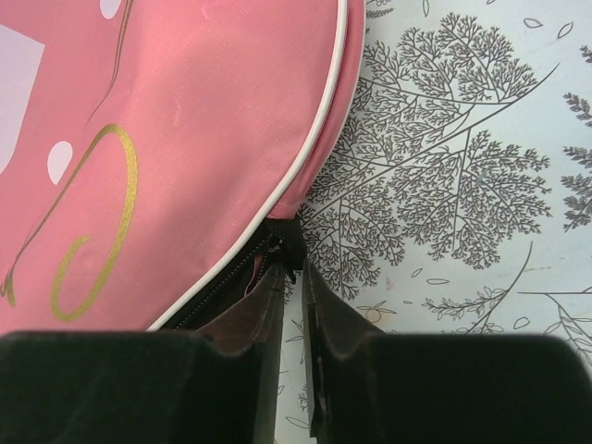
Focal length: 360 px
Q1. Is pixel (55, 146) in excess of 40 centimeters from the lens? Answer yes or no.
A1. No

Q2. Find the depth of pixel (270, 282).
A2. Approx. 12.0 centimeters

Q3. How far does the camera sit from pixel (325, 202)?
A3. Approx. 16.9 centimeters

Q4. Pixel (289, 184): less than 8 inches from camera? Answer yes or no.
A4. Yes

